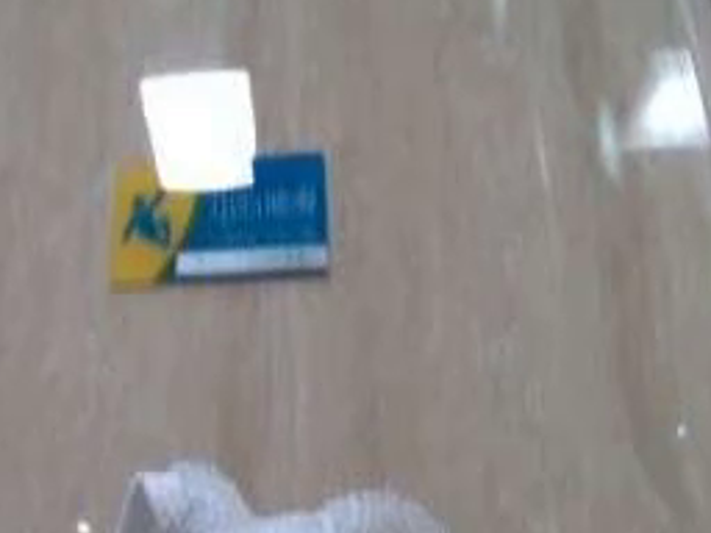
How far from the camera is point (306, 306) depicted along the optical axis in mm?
447

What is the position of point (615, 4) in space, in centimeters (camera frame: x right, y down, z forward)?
(14.2, -10.9, 53.9)

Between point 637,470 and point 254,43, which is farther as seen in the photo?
point 254,43

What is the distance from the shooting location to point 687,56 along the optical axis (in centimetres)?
52.2

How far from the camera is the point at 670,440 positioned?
0.422 metres

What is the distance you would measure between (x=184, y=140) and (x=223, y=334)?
98 mm

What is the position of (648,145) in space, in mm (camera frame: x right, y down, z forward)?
(147, -45, 494)

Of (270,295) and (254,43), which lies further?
(254,43)

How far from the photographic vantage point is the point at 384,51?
0.520 metres

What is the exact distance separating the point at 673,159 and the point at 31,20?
1.193 ft

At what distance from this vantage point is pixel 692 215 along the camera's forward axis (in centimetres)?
47.6

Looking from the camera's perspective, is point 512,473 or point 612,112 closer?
point 512,473

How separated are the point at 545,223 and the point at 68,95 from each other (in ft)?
0.872

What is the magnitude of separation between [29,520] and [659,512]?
0.279m

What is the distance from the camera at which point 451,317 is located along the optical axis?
44.6cm

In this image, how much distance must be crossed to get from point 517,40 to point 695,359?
0.166 metres

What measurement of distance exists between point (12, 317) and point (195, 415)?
0.348 ft

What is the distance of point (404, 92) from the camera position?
50.8cm

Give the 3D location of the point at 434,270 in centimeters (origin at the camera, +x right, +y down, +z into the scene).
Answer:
(3.7, 0.2, 45.7)

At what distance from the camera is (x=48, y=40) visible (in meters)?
0.522

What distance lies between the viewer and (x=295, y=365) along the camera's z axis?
0.432 meters
